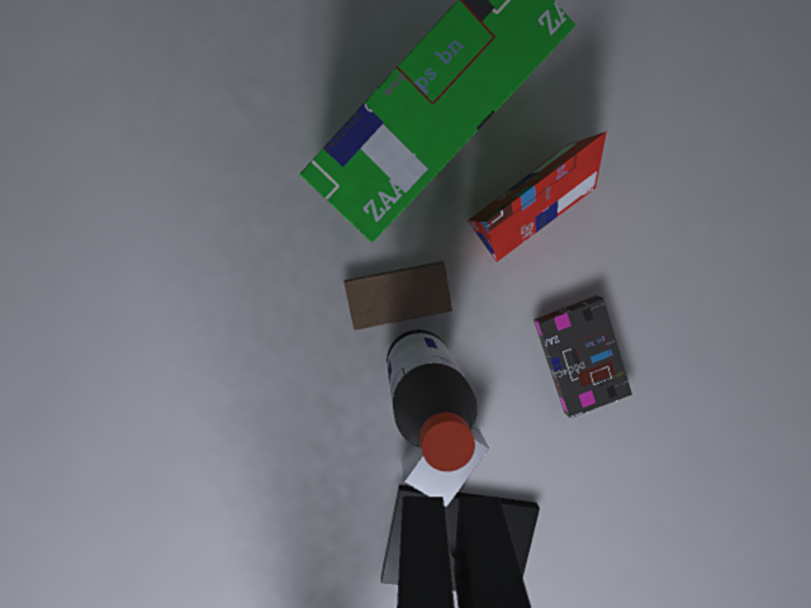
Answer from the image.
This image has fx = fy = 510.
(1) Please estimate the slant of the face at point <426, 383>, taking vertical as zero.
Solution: approx. 23 degrees
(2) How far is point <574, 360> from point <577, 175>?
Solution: approx. 159 mm
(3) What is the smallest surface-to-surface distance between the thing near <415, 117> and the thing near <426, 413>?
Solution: approx. 89 mm
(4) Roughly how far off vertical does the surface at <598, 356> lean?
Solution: approx. 90 degrees
